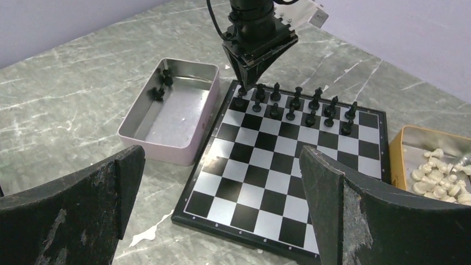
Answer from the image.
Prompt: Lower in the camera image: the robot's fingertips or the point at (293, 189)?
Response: the point at (293, 189)

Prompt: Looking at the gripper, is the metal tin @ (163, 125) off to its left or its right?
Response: left

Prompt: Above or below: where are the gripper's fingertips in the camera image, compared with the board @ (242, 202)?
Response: above

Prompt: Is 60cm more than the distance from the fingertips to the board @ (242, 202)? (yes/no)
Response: yes

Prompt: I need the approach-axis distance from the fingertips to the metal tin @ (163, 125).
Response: 21cm

